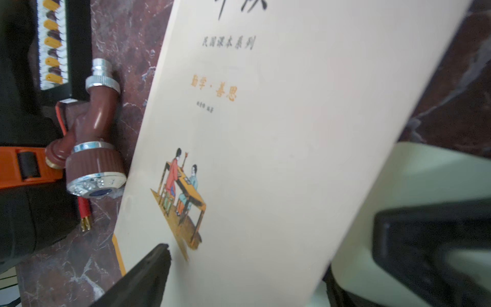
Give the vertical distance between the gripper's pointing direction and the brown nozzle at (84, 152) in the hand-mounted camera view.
Should be 0.026 m up.
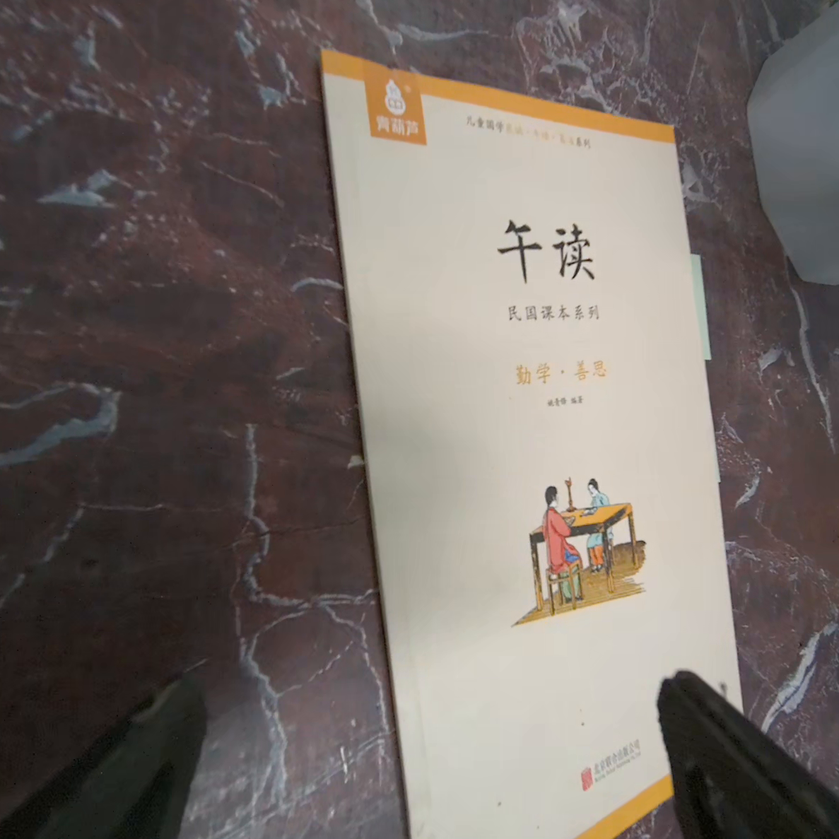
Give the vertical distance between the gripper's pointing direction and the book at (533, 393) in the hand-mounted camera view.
Should be 0.014 m up.
